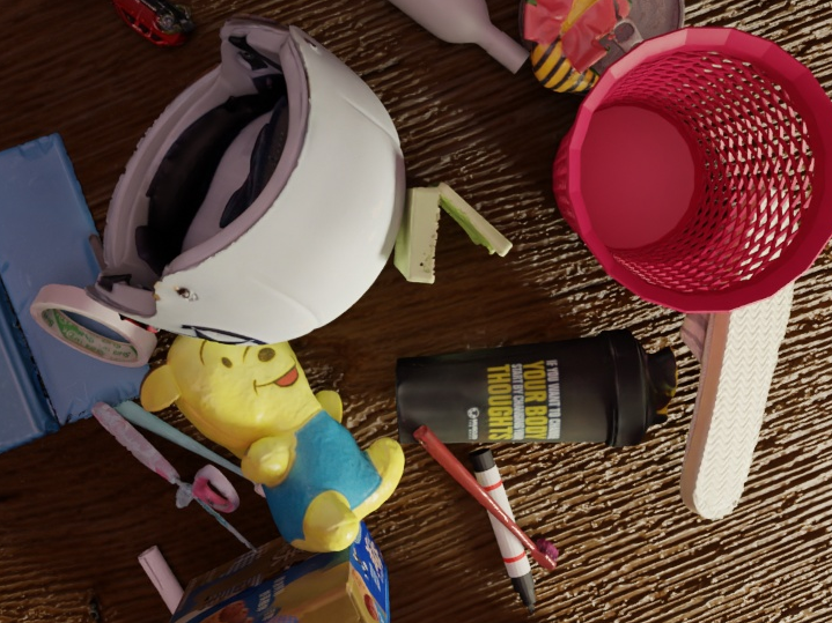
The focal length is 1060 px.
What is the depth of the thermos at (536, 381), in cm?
86.1
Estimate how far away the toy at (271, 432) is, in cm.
81.5
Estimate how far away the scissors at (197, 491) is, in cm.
80.8
